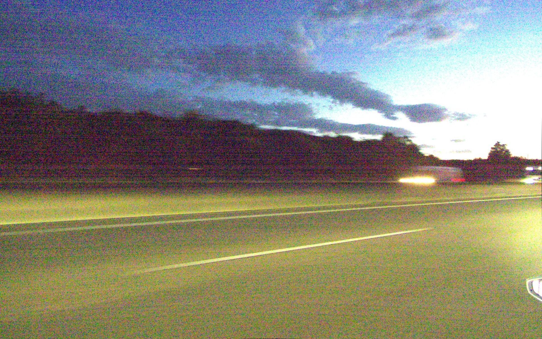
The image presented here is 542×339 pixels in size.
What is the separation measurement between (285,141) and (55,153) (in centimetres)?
2752

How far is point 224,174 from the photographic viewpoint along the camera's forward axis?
3435 centimetres

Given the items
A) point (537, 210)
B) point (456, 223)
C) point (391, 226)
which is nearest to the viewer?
point (391, 226)

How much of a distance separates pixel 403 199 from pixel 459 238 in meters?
8.56

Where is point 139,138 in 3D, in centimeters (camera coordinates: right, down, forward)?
(-1504, -355, 3115)

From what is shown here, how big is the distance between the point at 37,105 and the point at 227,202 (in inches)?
1332

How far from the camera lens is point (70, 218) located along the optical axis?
7.37 meters

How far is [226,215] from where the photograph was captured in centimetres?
889

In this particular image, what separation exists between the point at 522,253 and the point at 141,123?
33062 millimetres

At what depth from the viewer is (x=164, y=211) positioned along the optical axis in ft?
28.2

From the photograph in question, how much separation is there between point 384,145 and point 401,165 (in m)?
9.88

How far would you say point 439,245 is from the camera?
563cm

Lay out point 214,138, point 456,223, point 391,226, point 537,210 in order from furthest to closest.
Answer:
point 214,138
point 537,210
point 456,223
point 391,226

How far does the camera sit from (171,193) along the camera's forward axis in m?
8.89

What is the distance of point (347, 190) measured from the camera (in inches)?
504

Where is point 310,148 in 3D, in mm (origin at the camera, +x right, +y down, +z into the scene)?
(5746, -3390, 42291)

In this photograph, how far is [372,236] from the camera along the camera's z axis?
20.7 ft

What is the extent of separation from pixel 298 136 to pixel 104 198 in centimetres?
3598

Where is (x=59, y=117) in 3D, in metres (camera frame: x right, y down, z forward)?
(-21.47, -5.18, 27.90)

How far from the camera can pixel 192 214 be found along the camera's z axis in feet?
28.7

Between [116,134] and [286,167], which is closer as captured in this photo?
[116,134]

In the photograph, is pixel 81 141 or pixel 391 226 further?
pixel 81 141

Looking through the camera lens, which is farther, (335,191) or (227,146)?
(227,146)
